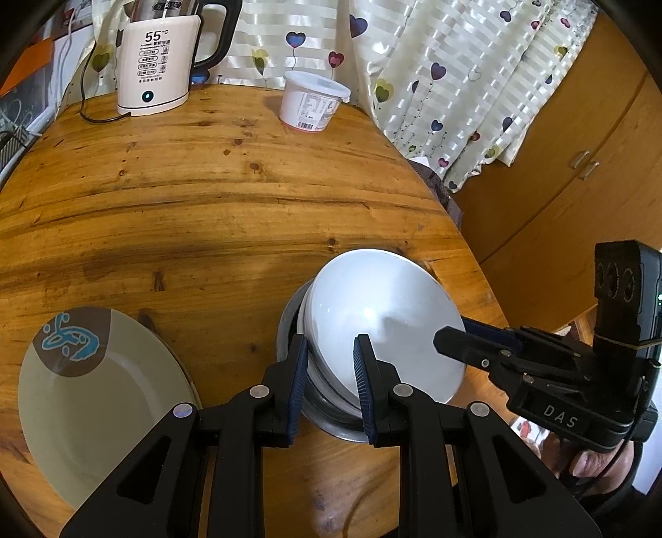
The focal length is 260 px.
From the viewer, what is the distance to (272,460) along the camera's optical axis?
141 mm

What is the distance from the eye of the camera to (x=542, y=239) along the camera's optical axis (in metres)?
0.678

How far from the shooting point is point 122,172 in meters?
0.208

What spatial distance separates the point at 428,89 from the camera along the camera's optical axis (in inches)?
24.48

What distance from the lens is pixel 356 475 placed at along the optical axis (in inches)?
5.98

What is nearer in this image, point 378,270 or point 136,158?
point 378,270

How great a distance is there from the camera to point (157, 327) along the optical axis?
15.7 cm

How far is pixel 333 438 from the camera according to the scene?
6.47 inches

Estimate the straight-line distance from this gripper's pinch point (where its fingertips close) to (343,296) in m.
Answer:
0.041

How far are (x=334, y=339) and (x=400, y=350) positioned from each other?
53 millimetres

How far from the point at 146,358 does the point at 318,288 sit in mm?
117

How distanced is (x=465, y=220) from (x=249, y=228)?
1009 mm

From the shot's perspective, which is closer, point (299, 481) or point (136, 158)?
point (299, 481)

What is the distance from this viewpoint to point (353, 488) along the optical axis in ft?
0.474

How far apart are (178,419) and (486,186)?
112.6 cm

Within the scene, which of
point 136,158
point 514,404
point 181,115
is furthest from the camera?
point 181,115

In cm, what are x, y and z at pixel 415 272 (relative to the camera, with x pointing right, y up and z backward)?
(6.4, 0.4, -18.0)

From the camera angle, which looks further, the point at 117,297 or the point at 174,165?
the point at 174,165

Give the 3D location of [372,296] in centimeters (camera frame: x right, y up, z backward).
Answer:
(3.1, -1.4, -17.9)

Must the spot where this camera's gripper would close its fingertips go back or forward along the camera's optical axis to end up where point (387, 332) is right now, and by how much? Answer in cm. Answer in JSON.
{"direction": "forward", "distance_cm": 4.7}

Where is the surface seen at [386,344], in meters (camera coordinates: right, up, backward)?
(0.041, -0.048, -0.173)

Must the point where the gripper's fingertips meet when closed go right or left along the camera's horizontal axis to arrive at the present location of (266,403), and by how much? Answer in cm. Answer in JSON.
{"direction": "left", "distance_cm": 2.1}

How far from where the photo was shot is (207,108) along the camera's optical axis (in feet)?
1.104

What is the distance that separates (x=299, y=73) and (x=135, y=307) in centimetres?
43.0

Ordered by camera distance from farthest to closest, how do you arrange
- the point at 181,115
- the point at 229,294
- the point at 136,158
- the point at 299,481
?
the point at 181,115, the point at 136,158, the point at 229,294, the point at 299,481

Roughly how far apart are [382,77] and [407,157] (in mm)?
403

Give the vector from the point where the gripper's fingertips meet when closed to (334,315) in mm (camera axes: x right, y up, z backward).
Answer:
(4, 11, -27)
